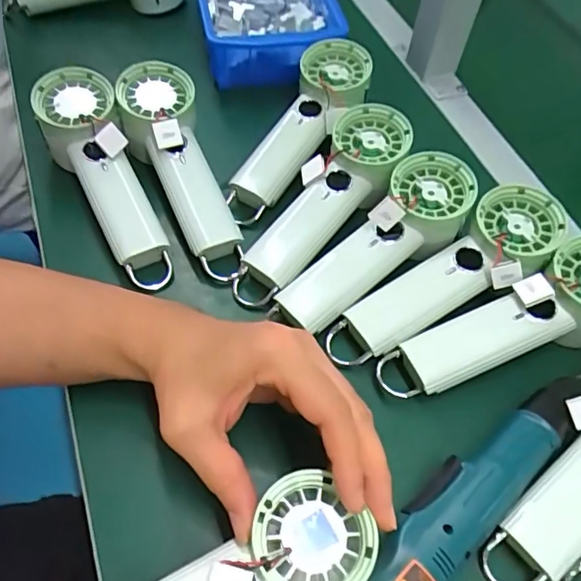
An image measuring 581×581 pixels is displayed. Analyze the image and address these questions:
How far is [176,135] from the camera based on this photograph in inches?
16.43

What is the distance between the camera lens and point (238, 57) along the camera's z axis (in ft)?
1.67

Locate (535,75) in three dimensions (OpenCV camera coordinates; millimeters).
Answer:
(306, -269, 666)

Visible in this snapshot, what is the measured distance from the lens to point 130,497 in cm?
32.6

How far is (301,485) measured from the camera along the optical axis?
28.1cm

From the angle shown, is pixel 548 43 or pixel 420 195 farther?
pixel 548 43

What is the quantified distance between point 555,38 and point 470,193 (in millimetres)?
392

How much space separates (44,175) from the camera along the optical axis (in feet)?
1.50

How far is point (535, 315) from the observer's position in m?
0.36

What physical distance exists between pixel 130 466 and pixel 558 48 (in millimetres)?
684

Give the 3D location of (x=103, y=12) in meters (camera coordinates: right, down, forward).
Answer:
(-0.213, -0.317, 0.605)

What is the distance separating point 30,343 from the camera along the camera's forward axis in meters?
0.32

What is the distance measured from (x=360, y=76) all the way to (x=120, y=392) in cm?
32.8

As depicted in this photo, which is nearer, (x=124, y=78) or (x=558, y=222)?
(x=558, y=222)

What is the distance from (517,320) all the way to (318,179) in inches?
7.17

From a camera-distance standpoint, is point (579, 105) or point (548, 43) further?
point (579, 105)

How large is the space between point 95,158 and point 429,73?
1.153 feet

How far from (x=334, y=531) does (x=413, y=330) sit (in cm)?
15.4

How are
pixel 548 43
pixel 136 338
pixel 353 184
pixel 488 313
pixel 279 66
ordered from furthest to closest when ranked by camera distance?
pixel 548 43
pixel 279 66
pixel 353 184
pixel 488 313
pixel 136 338

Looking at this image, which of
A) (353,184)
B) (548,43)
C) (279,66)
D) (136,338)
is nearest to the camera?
(136,338)

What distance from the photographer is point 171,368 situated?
0.942 ft

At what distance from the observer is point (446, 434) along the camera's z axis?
0.37 metres

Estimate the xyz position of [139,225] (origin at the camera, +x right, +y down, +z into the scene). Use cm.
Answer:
(-11.4, -4.9, 39.9)
